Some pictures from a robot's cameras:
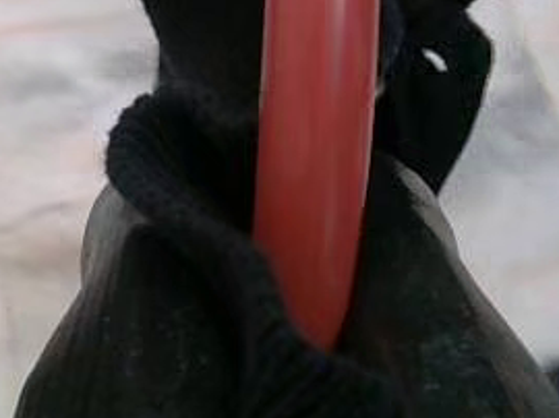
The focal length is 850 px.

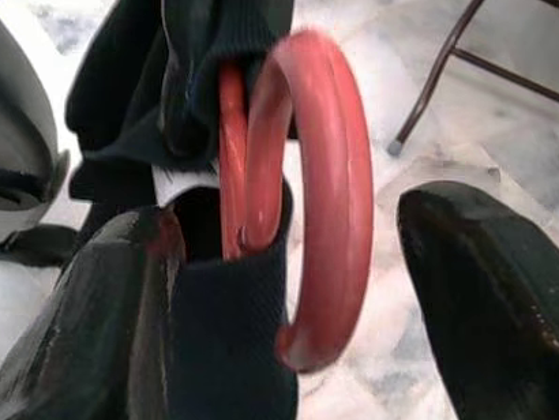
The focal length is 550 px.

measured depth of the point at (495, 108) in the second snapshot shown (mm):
1185
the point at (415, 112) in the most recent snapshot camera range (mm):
1041
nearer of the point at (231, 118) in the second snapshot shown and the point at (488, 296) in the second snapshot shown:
point at (488, 296) in the second snapshot shown
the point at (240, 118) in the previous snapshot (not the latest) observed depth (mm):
71
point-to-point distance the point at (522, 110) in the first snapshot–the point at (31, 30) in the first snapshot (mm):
514
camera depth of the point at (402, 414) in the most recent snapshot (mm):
917
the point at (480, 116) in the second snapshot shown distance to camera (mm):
1164
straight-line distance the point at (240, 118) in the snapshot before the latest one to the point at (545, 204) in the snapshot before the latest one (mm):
771
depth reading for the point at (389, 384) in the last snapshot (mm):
926
